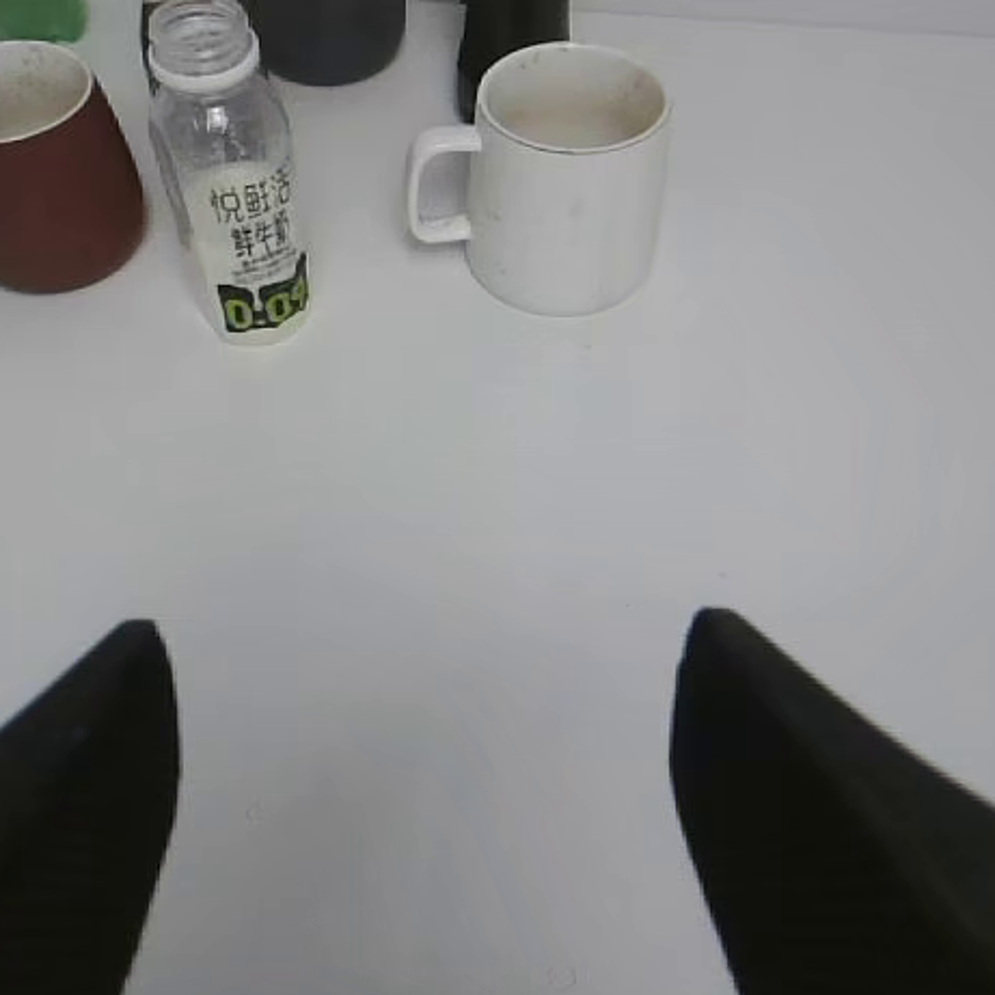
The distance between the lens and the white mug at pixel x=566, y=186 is 43.0 centimetres.
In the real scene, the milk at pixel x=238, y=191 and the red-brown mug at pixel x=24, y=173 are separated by 10.2 centimetres, point to point.
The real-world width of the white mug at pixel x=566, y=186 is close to 10.8 centimetres.
